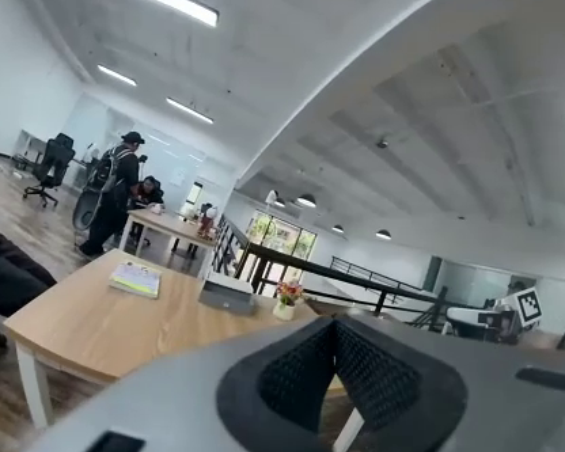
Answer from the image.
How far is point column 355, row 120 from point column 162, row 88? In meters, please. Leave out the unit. 5.31
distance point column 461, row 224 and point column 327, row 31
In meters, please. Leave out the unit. 6.02
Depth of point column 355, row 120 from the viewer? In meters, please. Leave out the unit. 3.46
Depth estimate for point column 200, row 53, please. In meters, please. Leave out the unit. 3.30
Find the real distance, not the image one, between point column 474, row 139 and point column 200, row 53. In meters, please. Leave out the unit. 5.31
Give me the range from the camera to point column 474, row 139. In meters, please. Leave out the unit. 2.17
